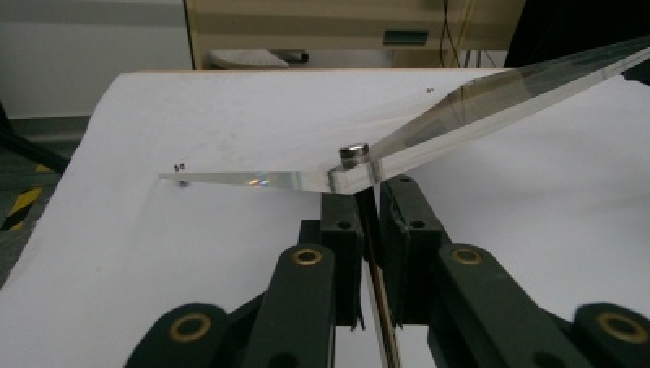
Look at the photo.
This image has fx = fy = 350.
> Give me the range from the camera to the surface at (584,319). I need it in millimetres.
56 millimetres.
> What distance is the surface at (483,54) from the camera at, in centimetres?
171 centimetres.
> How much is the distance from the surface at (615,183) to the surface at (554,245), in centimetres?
14 centimetres.
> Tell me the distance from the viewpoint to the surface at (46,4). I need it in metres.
1.08 metres.
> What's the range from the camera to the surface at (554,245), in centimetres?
26 centimetres.
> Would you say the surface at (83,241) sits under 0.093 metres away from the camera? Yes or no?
No.
